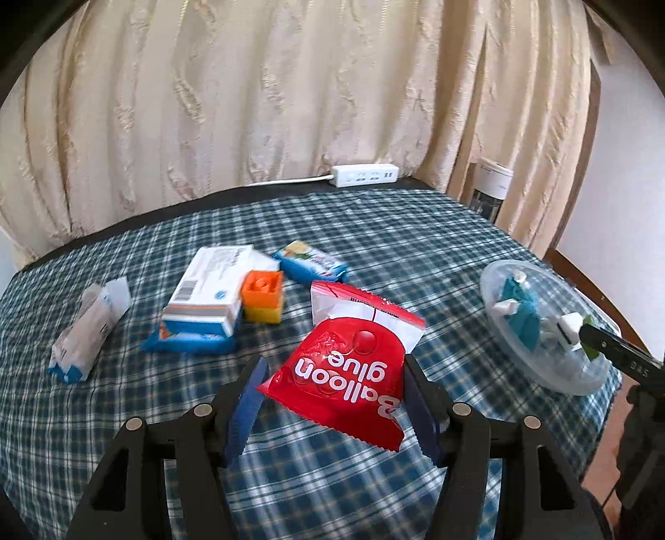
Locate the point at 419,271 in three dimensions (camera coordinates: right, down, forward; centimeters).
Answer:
(11.0, -2.8, 32.2)

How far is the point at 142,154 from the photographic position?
1.083 feet

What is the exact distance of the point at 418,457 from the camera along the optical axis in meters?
0.153

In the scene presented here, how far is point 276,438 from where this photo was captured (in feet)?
0.523

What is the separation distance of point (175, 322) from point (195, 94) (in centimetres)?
41.6

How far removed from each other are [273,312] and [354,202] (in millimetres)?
329

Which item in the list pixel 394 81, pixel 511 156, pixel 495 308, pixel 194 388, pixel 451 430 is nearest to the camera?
pixel 451 430

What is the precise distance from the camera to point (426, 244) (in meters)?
0.377

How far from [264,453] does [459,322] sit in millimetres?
231

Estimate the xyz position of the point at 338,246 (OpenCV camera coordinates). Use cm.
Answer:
(0.5, -6.4, 35.2)

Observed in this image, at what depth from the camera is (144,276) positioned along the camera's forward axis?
277 millimetres

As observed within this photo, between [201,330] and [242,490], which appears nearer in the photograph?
[242,490]

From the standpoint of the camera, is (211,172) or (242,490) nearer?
(242,490)

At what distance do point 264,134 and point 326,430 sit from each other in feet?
1.660

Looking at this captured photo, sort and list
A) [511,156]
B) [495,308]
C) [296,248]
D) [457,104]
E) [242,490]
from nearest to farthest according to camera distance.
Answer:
[242,490] → [495,308] → [296,248] → [457,104] → [511,156]

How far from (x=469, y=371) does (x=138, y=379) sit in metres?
0.309

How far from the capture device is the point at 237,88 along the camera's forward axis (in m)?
0.331

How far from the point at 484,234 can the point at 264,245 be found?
1.334 feet

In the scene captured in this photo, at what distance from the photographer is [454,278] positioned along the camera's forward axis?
317 millimetres

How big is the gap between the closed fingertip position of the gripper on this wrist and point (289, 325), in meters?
0.119

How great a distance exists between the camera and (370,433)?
0.305 ft

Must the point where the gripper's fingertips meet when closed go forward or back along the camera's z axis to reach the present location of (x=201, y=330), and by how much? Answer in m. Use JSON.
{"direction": "forward", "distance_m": 0.060}

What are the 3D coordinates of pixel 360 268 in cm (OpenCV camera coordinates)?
(3.2, -2.9, 31.5)

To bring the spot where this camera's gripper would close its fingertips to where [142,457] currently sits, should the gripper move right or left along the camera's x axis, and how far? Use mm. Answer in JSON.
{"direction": "left", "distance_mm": 55}

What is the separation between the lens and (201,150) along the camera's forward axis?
39.2 centimetres

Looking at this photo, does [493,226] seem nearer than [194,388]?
No

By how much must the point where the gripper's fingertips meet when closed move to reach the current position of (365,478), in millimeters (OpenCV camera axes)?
(22, 93, 11)
